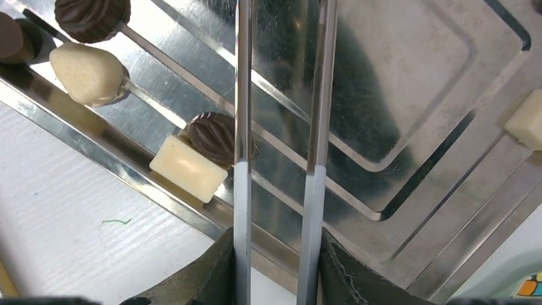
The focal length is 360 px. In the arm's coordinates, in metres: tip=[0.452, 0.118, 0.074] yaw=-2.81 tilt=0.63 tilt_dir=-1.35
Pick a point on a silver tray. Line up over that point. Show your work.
Silver tray: pixel (437, 184)
Spot straight below the gripper: (269, 195)
Gap right in the image ≈ 0.100 m
Gap up in the image ≈ 0.006 m
Image right, in the arm's axes = (cos(yaw), sin(yaw)) = (cos(-2.81), sin(-2.81)) = (-0.946, -0.326)
Image up, in the arm's axes = (-sin(yaw), cos(yaw)) = (0.326, -0.946)
Move = gap right * image right + gap up * image up = 0.100 * (-0.946, -0.326) + 0.006 * (0.326, -0.946) = (-0.093, -0.038) m
Target = tip + move = (0.452, 0.118) + (-0.093, -0.038) = (0.359, 0.080) m
Length of the move = sqrt((-0.093)^2 + (-0.038)^2) = 0.100 m
Lined up already (within 0.02 m)? 0.100 >= 0.02, so no
